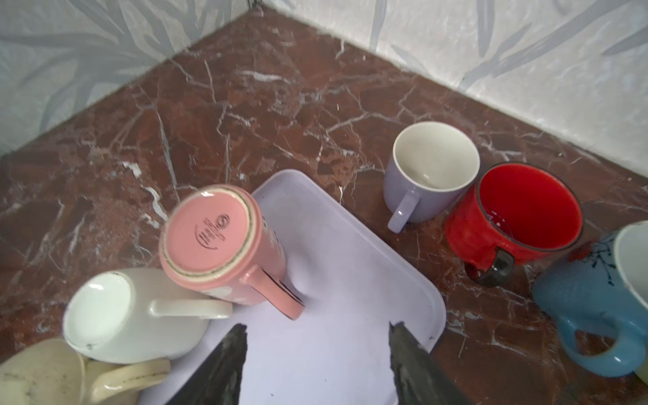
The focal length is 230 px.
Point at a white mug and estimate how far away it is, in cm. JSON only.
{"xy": [133, 318], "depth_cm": 17.6}
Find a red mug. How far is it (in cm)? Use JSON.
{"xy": [516, 218], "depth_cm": 26.2}
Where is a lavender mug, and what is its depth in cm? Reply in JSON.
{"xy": [433, 167], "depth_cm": 28.5}
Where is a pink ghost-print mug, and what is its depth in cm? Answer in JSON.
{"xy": [221, 250], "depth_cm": 18.0}
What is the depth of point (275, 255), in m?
0.231
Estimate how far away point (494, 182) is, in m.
0.247
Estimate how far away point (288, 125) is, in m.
0.396
